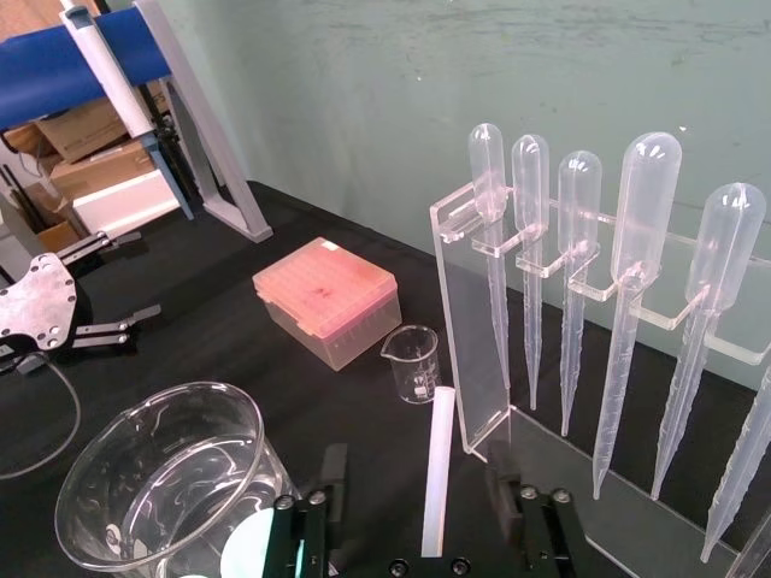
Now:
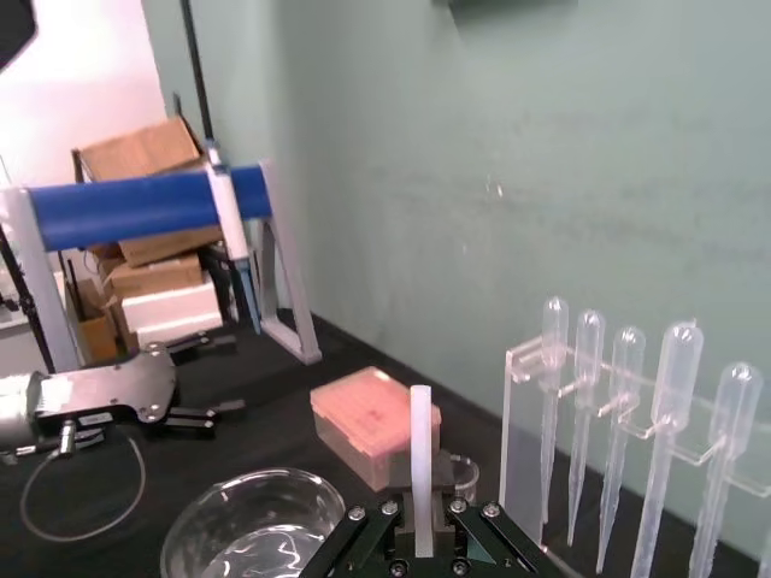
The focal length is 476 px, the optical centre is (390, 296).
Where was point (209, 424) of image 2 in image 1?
[123, 338]
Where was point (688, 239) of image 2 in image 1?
[678, 22]
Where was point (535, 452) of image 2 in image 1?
[486, 317]
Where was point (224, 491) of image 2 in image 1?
[130, 420]
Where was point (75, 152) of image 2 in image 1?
out of view
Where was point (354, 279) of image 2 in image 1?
[310, 138]
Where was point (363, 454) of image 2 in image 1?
[314, 337]
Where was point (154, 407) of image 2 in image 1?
[55, 331]
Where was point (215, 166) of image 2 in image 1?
[70, 15]
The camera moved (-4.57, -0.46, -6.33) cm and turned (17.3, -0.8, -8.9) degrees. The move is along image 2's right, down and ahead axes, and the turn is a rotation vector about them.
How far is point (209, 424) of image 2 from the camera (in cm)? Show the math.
Match in image 1: (123, 338)
Lens distortion: small
Corrected for the turn = (123, 338) rotated by (-17.3, 0.8, 8.9) degrees = (101, 444)
Parallax in x = 101 - 209 = -108 px
Pixels from centre = 101 - 390 = -289 px
Depth = (focal length × move right - pixels from centre × move ahead) / parallax = (476 × (-4.57) - (-289) × (-6.33)) / (-108) = (-2175.32 - 1829.37) / (-108) = -4004.69 / (-108) = 37.1 cm
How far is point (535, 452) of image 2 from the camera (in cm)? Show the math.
Match in image 1: (486, 317)
Lens distortion: small
Corrected for the turn = (486, 317) rotated by (-17.3, 0.8, 8.9) degrees = (483, 484)
Parallax in x = 483 - 535 = -52 px
Pixels from centre = 483 - 390 = 93 px
Depth = (focal length × move right - pixels from centre × move ahead) / parallax = (476 × (-4.57) - 93 × (-6.33)) / (-52) = (-2175.32 - (-588.69)) / (-52) = -1586.63 / (-52) = 30.5 cm
